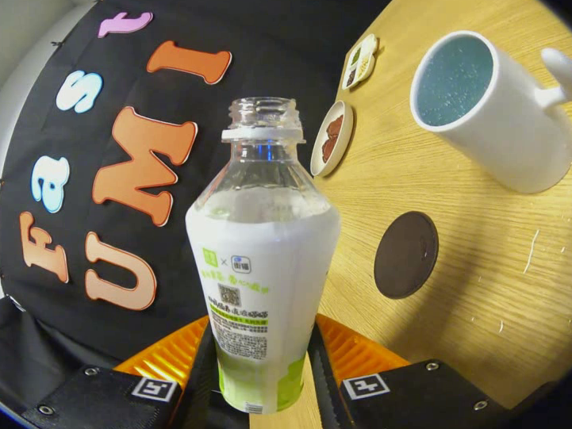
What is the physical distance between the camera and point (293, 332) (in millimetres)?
102

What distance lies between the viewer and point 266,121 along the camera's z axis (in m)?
0.09

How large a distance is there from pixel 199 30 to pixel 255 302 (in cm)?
97.2

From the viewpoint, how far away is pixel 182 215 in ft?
2.16

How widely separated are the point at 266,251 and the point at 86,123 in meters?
0.90

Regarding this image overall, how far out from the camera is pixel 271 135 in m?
0.09

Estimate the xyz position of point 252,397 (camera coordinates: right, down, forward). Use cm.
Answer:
(-1.6, 12.4, 11.5)

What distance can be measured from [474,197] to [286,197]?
21.4 cm

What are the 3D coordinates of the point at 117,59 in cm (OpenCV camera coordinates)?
(-57.5, -62.6, 60.7)

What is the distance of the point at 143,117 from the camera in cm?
62.3

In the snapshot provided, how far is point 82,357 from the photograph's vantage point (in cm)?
58.4

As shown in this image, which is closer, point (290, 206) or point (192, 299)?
point (290, 206)

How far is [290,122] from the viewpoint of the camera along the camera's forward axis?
0.09 meters

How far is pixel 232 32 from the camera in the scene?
2.120 feet

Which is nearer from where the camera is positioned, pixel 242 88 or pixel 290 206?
pixel 290 206

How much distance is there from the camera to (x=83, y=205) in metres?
0.63

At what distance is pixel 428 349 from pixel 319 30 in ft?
3.27

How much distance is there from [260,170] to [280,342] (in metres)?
0.08

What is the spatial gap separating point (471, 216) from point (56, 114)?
3.809ft

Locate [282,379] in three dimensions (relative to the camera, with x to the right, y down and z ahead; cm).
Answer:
(0.0, 10.1, 11.3)
